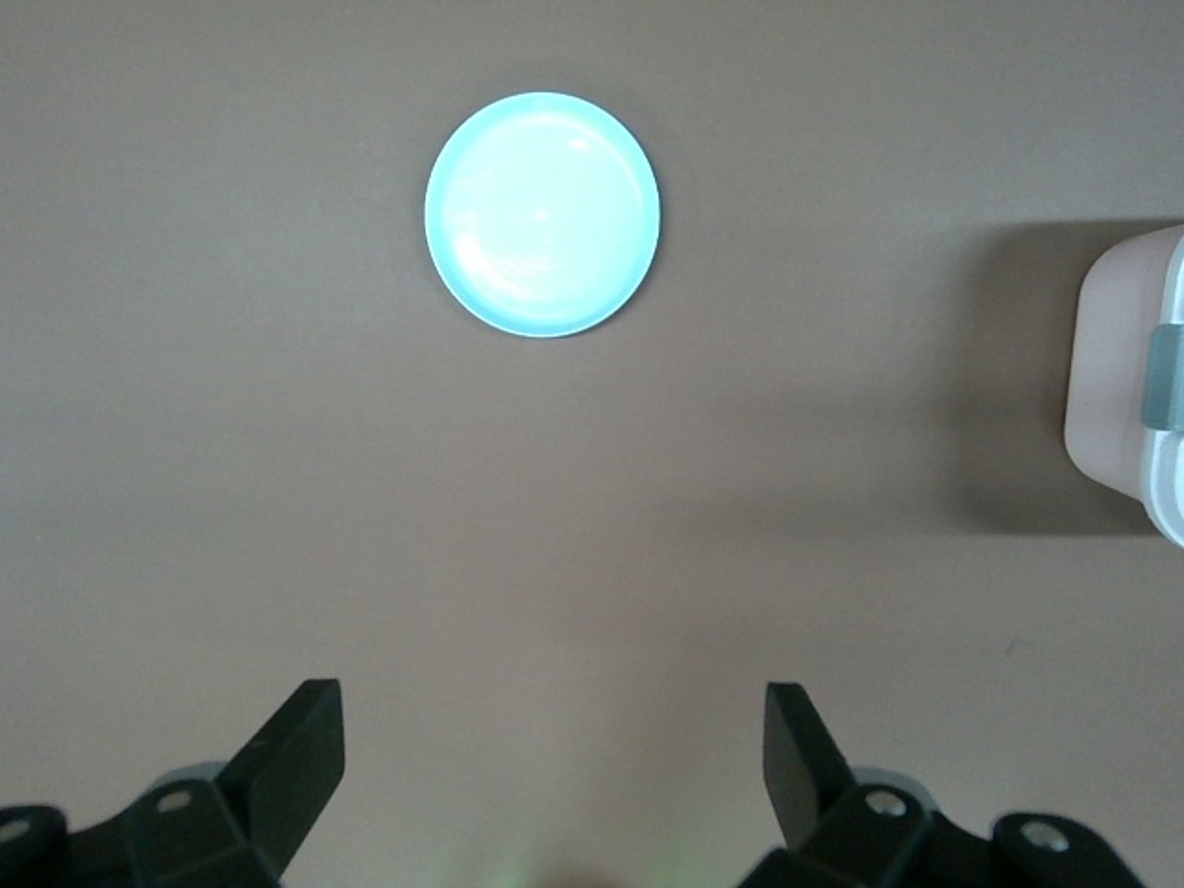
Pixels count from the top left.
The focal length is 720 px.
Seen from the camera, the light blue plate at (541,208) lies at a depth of 573 mm.
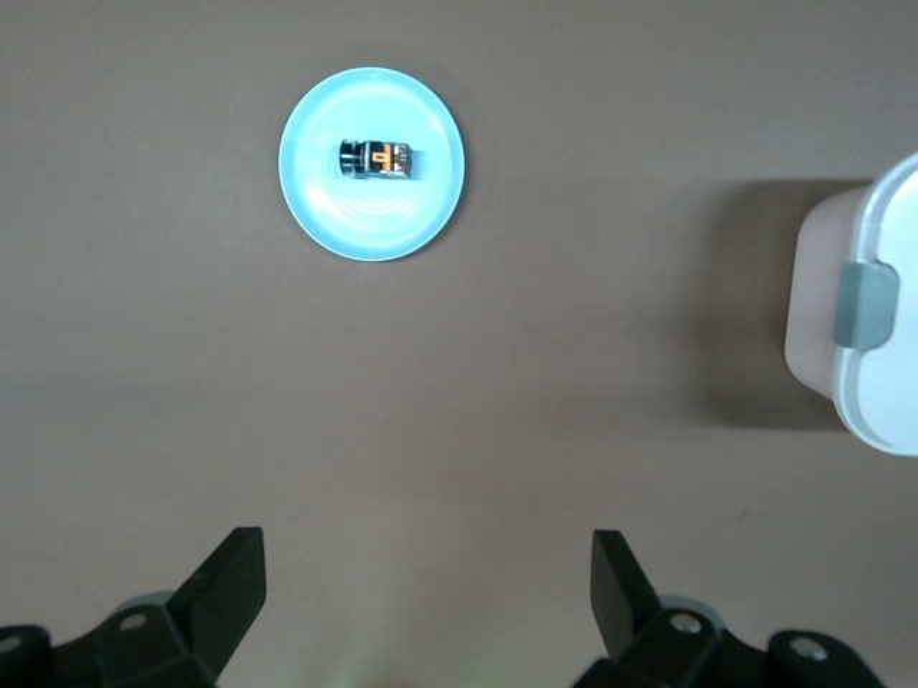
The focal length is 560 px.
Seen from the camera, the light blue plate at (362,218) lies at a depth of 572 mm.
